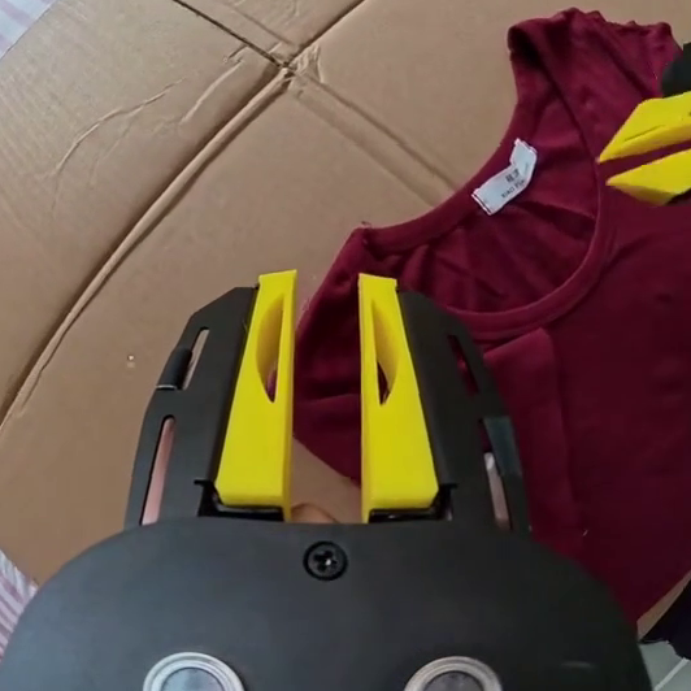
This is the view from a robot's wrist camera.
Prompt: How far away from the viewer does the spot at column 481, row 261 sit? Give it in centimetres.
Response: Somewhere near 34.2 centimetres.

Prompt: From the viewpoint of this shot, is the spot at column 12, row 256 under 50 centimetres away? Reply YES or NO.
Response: YES

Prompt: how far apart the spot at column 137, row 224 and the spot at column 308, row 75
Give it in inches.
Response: That's roughly 9.5 inches.

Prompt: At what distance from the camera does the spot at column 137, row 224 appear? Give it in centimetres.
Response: Roughly 31.5 centimetres.

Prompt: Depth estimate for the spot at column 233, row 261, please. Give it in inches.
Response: The depth is 13.0 inches.

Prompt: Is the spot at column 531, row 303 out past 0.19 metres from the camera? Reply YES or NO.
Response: YES

